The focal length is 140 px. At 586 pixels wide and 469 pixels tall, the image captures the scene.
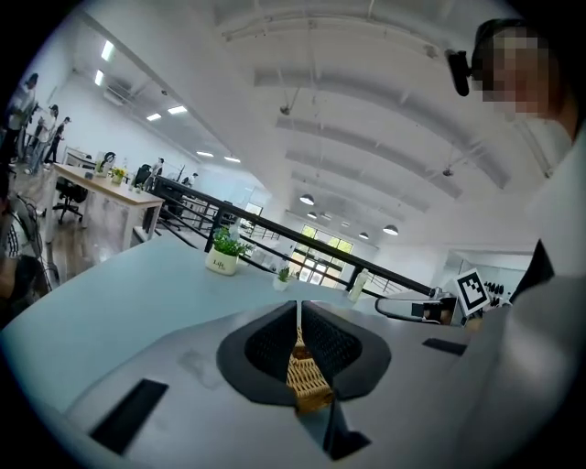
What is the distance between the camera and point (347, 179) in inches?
187.28

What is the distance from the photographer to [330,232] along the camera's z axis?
21.987 feet

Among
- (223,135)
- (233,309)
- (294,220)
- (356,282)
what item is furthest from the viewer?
(294,220)

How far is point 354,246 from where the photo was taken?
6.358 meters

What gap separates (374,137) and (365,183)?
1.885 meters

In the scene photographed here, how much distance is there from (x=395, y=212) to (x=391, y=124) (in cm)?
396.5

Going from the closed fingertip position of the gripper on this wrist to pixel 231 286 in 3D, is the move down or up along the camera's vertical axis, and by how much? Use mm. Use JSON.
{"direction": "down", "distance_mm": 127}

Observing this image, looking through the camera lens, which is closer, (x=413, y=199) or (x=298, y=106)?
(x=298, y=106)

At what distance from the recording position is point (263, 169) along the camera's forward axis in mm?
4278

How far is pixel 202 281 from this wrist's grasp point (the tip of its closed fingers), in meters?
0.415

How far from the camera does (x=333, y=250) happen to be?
3.583 ft

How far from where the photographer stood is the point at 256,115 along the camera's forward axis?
104.96 inches

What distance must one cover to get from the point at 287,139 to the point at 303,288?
4.793 meters

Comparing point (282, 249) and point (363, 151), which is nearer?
point (363, 151)

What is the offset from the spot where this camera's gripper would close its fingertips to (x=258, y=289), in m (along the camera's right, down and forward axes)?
(-0.151, 0.160, 0.387)

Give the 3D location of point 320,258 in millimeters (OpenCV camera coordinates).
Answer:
(1167, 1213, 6642)

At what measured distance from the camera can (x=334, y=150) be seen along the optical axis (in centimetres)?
376.8

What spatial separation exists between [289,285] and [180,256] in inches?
19.64

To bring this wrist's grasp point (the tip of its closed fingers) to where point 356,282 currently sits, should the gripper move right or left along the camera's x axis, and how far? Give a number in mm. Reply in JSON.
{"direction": "right", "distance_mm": 370}

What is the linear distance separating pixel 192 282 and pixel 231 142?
3244mm

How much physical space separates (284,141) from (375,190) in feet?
12.150

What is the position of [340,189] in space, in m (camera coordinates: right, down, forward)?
(1.902, -1.942, 5.682)

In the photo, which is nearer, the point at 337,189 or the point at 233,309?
the point at 233,309

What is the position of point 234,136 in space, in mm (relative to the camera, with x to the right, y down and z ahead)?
(-1337, -2124, 2519)

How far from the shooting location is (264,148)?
370.1cm

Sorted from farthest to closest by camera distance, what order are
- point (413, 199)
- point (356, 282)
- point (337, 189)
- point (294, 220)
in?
point (294, 220) → point (337, 189) → point (413, 199) → point (356, 282)

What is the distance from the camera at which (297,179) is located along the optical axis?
20.230 feet
